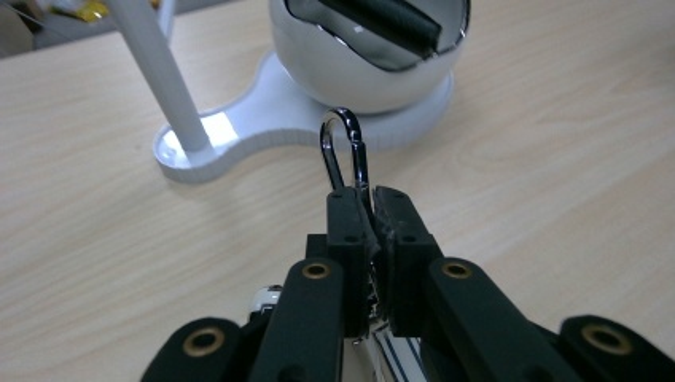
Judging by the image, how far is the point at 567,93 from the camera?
30.1 cm

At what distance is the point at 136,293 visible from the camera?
0.632 ft

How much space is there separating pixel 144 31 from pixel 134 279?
0.14 metres

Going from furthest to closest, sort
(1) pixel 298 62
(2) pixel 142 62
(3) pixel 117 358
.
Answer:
(1) pixel 298 62, (2) pixel 142 62, (3) pixel 117 358

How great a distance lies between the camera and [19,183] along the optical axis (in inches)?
9.60

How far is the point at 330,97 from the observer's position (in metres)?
0.23

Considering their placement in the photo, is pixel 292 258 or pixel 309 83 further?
pixel 309 83

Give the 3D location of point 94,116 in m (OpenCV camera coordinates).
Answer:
(-0.205, -0.063, 0.289)

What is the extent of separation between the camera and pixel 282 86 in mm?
285

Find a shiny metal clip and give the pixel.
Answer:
(344, 150)

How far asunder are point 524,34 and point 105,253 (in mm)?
425

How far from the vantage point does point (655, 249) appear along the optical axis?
0.21 meters

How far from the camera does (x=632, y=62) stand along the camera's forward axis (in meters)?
0.33

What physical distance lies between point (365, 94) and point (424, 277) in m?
0.17

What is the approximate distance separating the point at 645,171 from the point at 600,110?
6.7 cm

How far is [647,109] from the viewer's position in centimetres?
28.7

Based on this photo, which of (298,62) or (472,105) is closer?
(298,62)

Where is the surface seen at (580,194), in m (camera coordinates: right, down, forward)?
(0.165, 0.002, 0.233)
